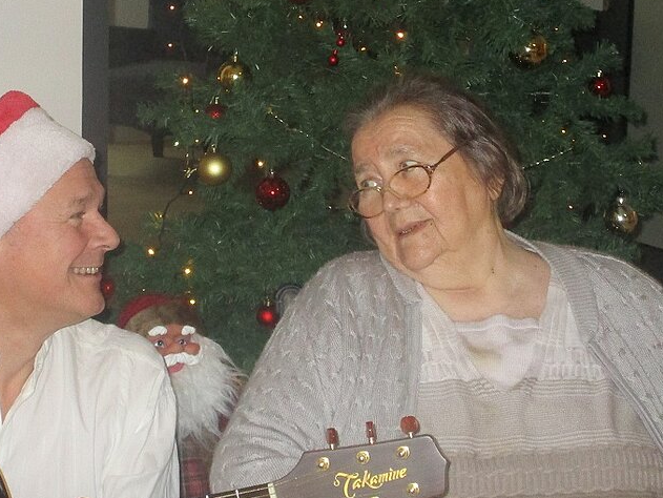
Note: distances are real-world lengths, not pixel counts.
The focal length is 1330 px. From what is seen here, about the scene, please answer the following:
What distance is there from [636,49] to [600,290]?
3.91m

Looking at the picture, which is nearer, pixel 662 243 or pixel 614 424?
pixel 614 424

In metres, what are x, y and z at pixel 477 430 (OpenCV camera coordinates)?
(0.21, 0.26, 1.90)

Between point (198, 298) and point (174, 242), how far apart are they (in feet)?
0.53

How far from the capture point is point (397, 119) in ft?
6.73

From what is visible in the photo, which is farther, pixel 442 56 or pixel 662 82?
pixel 662 82

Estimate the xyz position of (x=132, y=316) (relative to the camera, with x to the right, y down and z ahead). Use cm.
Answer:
(-37, 12, 244)

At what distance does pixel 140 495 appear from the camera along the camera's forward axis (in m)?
1.70

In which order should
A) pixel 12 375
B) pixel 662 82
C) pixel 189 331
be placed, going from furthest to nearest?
pixel 662 82, pixel 189 331, pixel 12 375

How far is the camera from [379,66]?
113 inches

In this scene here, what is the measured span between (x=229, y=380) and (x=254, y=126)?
89 centimetres

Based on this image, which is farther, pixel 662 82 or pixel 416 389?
pixel 662 82

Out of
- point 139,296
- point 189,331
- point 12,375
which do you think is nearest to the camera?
point 12,375

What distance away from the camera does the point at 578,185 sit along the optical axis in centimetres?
309

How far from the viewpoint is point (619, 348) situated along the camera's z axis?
77.5 inches

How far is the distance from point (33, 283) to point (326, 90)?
4.20 feet

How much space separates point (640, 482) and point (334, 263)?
56 centimetres

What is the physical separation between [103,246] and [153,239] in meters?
1.43

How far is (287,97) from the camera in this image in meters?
2.95

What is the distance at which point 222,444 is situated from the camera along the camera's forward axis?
184 centimetres

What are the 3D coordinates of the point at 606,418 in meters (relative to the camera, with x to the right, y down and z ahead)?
(0.40, 0.24, 1.94)

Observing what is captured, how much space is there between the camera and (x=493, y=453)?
1.89m

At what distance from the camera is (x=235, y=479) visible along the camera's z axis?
1786 millimetres
